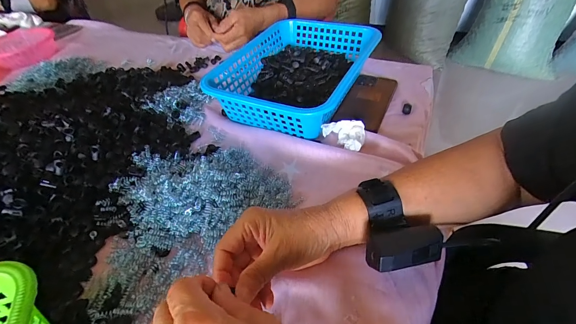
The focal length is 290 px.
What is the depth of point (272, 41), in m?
0.47
